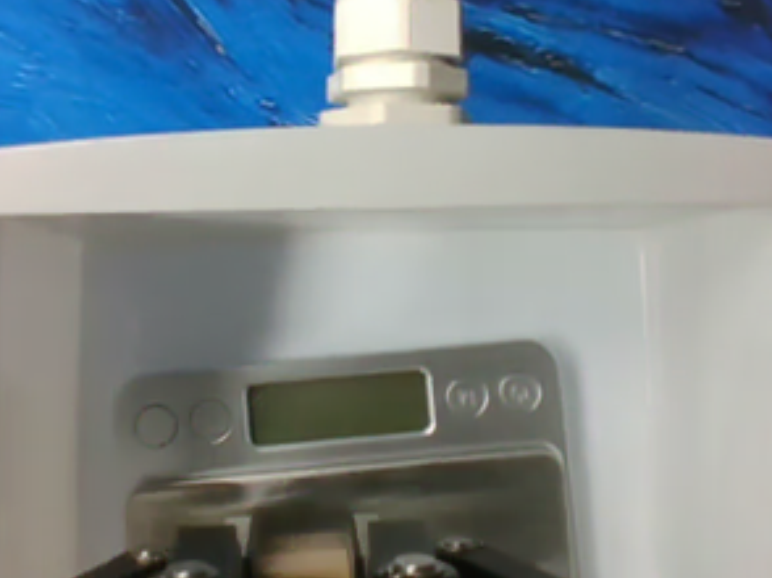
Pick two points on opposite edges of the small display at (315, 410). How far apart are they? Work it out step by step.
Physical size: about 4.1 cm
Endpoints: (251, 416), (427, 400)
Apparent size = sqrt((427 - 251)^2 + (416 - 400)^2) = 177 px
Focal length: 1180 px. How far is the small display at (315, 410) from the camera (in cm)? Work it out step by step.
Depth = focal length * physical size / apparent size = 1180 * 4.1 / 177 = 27.3 cm
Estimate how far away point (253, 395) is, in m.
0.278
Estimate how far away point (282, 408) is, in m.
0.278
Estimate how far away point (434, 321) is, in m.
0.285
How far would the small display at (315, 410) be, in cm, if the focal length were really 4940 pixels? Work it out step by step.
Depth = focal length * physical size / apparent size = 4940 * 4.1 / 177 = 114.4 cm
